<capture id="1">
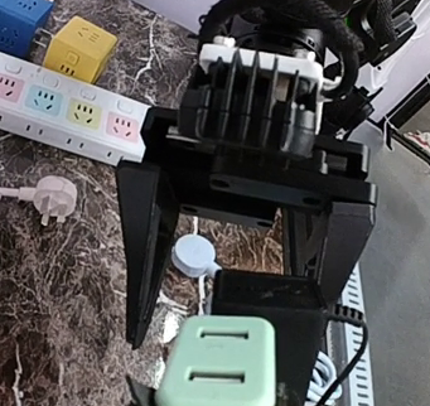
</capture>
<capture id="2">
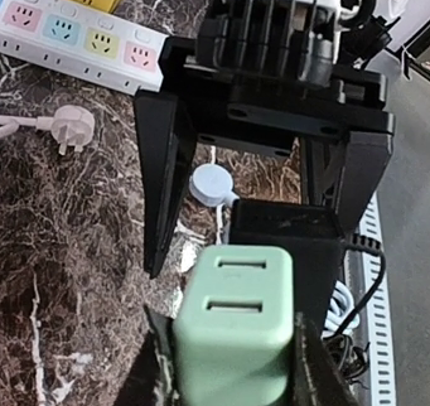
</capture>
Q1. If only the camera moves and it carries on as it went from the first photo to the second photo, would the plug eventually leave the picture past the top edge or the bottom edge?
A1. the top edge

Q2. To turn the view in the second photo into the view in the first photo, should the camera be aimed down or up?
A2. up

